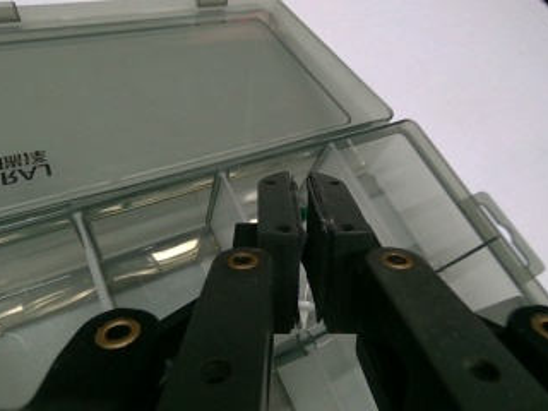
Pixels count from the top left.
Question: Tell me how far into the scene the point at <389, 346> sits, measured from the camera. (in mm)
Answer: 67 mm

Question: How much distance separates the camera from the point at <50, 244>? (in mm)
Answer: 144 mm

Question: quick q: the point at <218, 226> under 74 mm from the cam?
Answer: no

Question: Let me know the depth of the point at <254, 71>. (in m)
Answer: 0.215 m

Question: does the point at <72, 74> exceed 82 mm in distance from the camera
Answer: yes

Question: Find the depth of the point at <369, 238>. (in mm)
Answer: 81 mm

